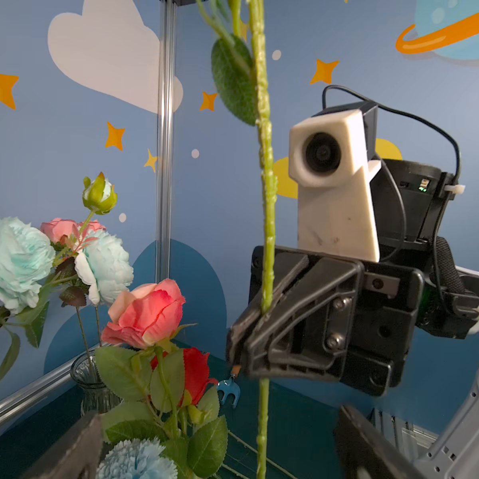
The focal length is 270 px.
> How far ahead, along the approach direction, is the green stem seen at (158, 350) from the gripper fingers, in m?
~0.118 meters.
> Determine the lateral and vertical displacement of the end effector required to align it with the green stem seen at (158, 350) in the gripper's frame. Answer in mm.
54 millimeters left, then 91 millimeters down.
